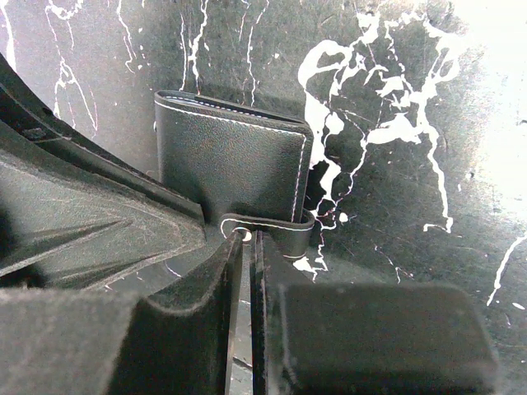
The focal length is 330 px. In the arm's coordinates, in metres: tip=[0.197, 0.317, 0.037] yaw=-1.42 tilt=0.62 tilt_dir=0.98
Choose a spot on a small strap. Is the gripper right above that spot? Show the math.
Small strap: at (291, 236)
Going straight down, the gripper lands at: (249, 233)
Error right in the image ≈ 0.018 m
Error up in the image ≈ 0.000 m
Image right, in the arm's axes = (cos(yaw), sin(yaw)) = (cos(-1.42), sin(-1.42)) = (0.150, -0.989)
Image up, in the arm's axes = (-sin(yaw), cos(yaw)) = (0.989, 0.150)
Move = error right × image right + error up × image up = 0.018 × (0.150, -0.989) + 0.000 × (0.989, 0.150) = (0.003, -0.018) m
Goal = tip + move = (0.197, 0.317) + (0.003, -0.018) = (0.200, 0.299) m
Length of the move = √(0.003² + (-0.018)²) = 0.018 m
Lined up (within 0.02 m)? 0.018 < 0.02, so yes
